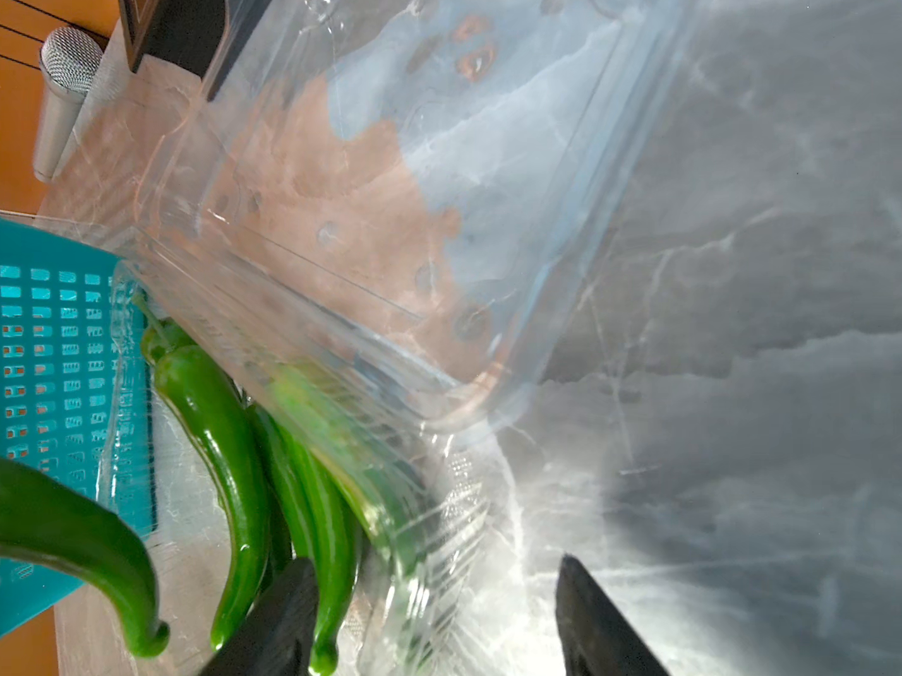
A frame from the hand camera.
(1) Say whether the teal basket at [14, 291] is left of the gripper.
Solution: Yes
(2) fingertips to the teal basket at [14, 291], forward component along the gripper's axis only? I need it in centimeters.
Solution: 16.8
